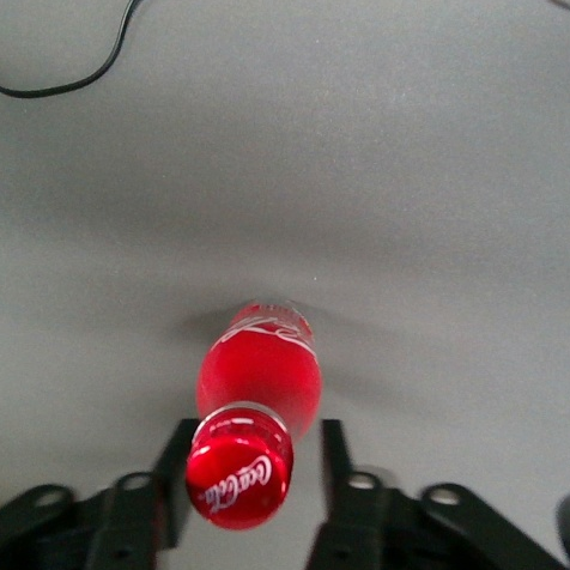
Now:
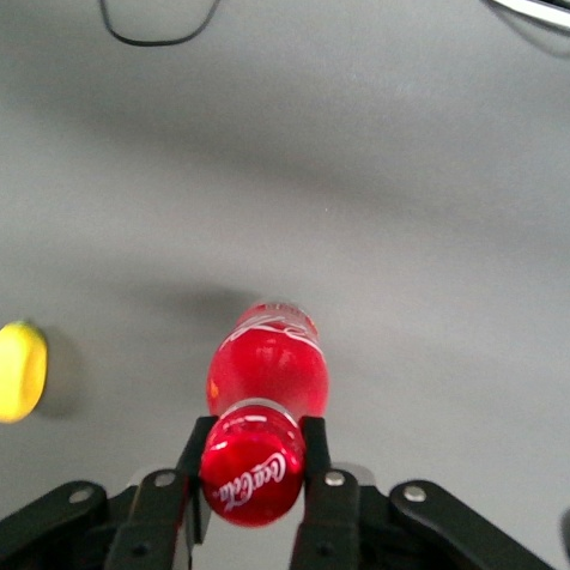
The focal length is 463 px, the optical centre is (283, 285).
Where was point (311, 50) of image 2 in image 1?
[264, 67]
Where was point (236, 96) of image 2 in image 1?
[170, 143]
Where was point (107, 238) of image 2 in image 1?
[25, 358]
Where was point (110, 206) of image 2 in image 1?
[23, 315]
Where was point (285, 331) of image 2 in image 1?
moved
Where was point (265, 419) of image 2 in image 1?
moved
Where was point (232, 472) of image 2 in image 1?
moved
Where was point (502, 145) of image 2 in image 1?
[548, 154]
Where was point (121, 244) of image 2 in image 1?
[45, 364]
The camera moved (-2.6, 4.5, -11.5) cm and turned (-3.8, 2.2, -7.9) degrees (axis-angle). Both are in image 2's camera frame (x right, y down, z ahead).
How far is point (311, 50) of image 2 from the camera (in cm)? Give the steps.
Match in image 1: (264, 67)
Lens distortion: small
Corrected for the turn = (264, 67) rotated by (3.8, -2.2, 7.9) degrees = (279, 26)
Parallax in x = 279 - 311 = -32 px
Pixels from centre = 279 - 283 = -4 px
Depth = (focal length * move right - pixels from centre * move ahead) / parallax = (463 * (-2.6) - (-4) * (-11.5)) / (-32) = (-1203.8 - 46) / (-32) = -1249.8 / (-32) = 39.1 cm
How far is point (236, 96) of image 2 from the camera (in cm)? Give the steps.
Match in image 1: (170, 143)
Lens distortion: small
Corrected for the turn = (170, 143) rotated by (3.8, -2.2, 7.9) degrees = (172, 91)
Parallax in x = 172 - 236 = -64 px
Pixels from centre = 172 - 283 = -111 px
Depth = (focal length * move right - pixels from centre * move ahead) / parallax = (463 * (-2.6) - (-111) * (-11.5)) / (-64) = (-1203.8 - 1276.5) / (-64) = -2480.3 / (-64) = 38.8 cm
